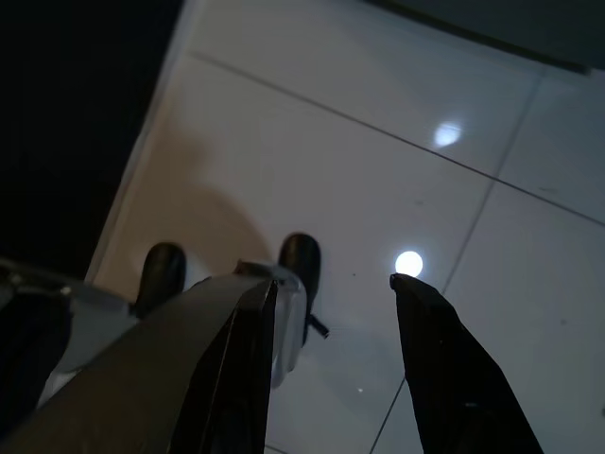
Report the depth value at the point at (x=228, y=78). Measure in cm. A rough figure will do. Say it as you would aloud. sixty-five centimetres
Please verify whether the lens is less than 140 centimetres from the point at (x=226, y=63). yes
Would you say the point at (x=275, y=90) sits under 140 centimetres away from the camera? yes
